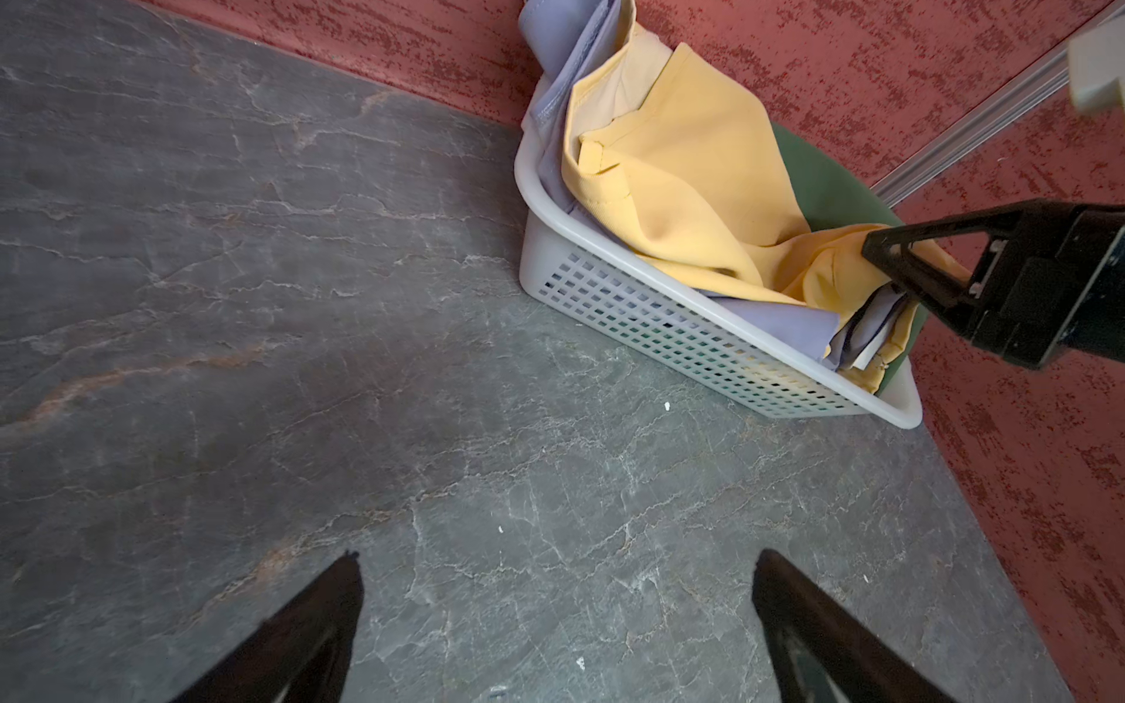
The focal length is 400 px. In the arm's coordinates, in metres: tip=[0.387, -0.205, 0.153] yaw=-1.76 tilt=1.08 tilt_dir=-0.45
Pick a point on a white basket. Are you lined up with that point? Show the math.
White basket: pixel (583, 274)
Spot straight below the gripper: (430, 597)
Gap right in the image ≈ 0.056 m
Gap up in the image ≈ 0.168 m
Image right, in the arm's axes = (cos(yaw), sin(yaw)) = (cos(-1.76), sin(-1.76)) = (-0.188, -0.982)
Image up, in the arm's axes = (-sin(yaw), cos(yaw)) = (0.982, -0.188)
Move = gap right · image right + gap up · image up = 0.056 · (-0.188, -0.982) + 0.168 · (0.982, -0.188) = (0.154, -0.087) m
New position = tip + move = (0.387, -0.205) + (0.154, -0.087) = (0.541, -0.292) m
Length of the move = √(0.154² + (-0.087)²) = 0.177 m
Lined up (within 0.02 m)? 0.177 ≥ 0.02, so no
